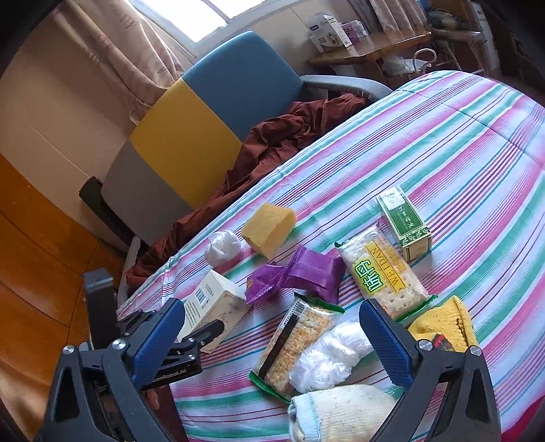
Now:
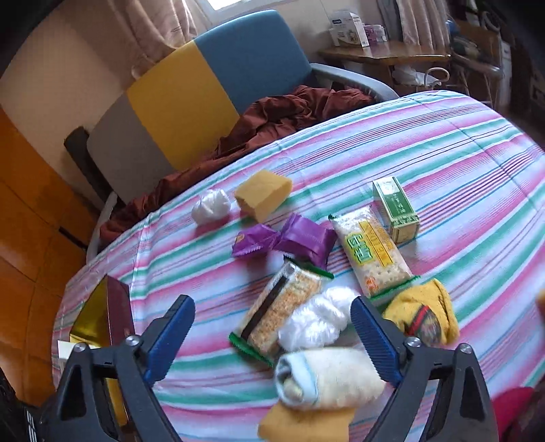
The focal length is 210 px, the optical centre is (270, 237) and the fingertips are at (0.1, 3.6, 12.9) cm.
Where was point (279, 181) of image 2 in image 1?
[282, 213]
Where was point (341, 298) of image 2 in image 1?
[350, 333]
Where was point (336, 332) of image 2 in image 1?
[346, 370]
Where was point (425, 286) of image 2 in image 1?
[443, 308]
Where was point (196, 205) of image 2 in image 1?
[207, 248]
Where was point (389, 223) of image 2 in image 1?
[398, 241]
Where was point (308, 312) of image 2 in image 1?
[316, 353]
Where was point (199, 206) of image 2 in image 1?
[209, 249]
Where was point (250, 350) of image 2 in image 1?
[268, 388]
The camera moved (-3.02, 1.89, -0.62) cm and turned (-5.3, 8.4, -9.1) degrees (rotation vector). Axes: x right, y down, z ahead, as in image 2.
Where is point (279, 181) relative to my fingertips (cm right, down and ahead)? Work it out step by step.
Same point in image 1: (282, 213)
Lens distortion: small
Without the rotation = (282, 213) rotated by (5.3, -8.4, 9.1) degrees = (256, 193)
Disparity in x = 256 - 279 = -23 px
Pixels from centre = 256 - 270 = -14 px
Depth = (focal length * move right - pixels from centre * move ahead) / disparity = (210 * (-3.02) - (-14) * (-0.62)) / (-23) = (-634.2 - 8.68) / (-23) = -642.88 / (-23) = 28.0 cm
Right of the camera ≈ 1.2 cm
Down from the camera ≈ -7.7 cm
Offset = (right, down, depth) - fingertips = (1.2, -7.7, 28.0) - (0.1, 3.6, 12.9) = (1.1, -11.3, 15.1) cm
If I closed now, would that point be between the fingertips? no
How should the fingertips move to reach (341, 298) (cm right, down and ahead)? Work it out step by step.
Same point in image 1: (350, 333)
Lens distortion: significant, but it mostly cancels in the depth
Without the rotation = (350, 333) rotated by (5.3, -8.4, 9.1) degrees = (301, 315)
Disparity in x = 301 - 341 = -40 px
Pixels from centre = 301 - 270 = 31 px
Depth = (focal length * move right - pixels from centre * move ahead) / disparity = (210 * (-3.02) - 31 * (-0.62)) / (-40) = (-634.2 - (-19.22)) / (-40) = -614.98 / (-40) = 15.4 cm
Right of the camera ≈ 5.5 cm
Down from the camera ≈ 4.8 cm
Offset = (right, down, depth) - fingertips = (5.5, 4.8, 15.4) - (0.1, 3.6, 12.9) = (5.4, 1.2, 2.5) cm
If I closed now, would that point be between the fingertips? no
